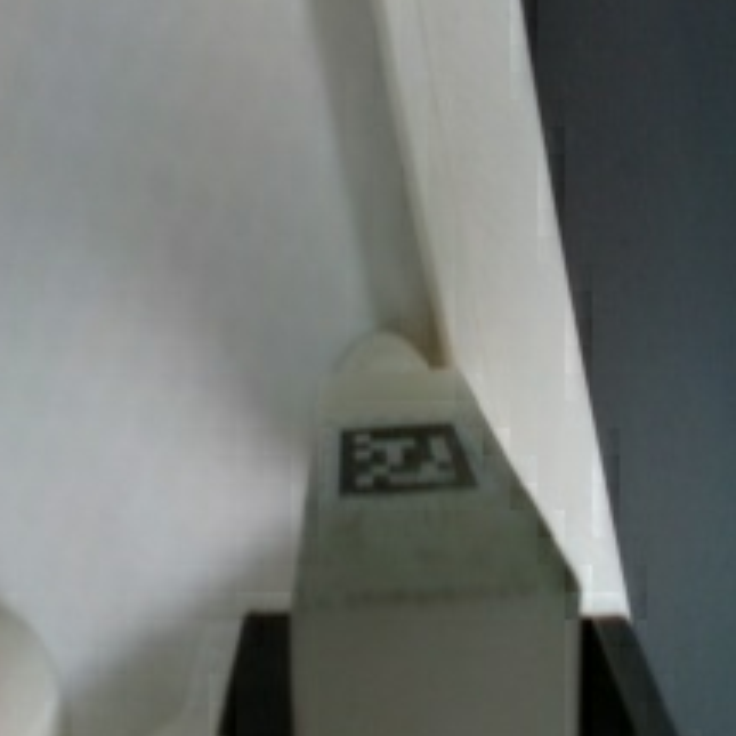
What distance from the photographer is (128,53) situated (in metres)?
0.136

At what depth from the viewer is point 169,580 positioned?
14.8cm

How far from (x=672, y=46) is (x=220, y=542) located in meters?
0.142

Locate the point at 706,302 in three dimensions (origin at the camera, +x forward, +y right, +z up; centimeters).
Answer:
(14.9, 9.4, 1.0)

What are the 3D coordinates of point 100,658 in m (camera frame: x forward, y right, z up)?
(0.149, -0.073, -0.045)

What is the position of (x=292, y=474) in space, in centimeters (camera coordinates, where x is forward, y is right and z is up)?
(14.6, -2.0, -1.6)

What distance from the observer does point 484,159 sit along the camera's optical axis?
0.380 ft

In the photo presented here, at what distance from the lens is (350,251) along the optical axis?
142mm

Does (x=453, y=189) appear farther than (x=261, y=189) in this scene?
No

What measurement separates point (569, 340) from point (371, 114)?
0.192 feet

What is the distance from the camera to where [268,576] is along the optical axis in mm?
149

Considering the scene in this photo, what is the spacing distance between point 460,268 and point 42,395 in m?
0.109

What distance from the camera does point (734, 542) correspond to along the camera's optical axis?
0.155 m

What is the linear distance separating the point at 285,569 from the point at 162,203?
2.48 inches

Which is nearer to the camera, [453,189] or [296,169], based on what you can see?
[453,189]

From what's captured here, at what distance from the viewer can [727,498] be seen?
15.4 centimetres

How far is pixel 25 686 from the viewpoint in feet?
0.487

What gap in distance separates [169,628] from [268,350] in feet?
0.167

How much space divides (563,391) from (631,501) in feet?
0.162

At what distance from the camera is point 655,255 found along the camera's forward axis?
5.80 inches
